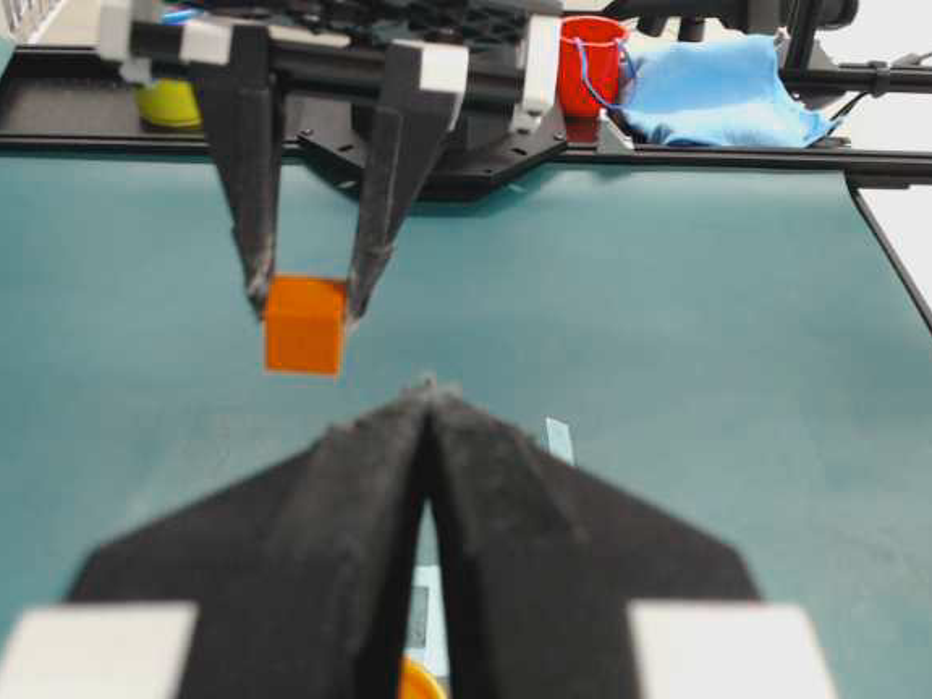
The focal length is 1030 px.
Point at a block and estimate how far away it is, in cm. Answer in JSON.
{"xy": [305, 324], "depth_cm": 27.7}
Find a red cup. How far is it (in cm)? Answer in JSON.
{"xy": [591, 62], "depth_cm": 89.3}
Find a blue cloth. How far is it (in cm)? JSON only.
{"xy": [712, 89], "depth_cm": 87.7}
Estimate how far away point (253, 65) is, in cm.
28.2
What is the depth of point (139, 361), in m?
0.594
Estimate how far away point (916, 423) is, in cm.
57.6
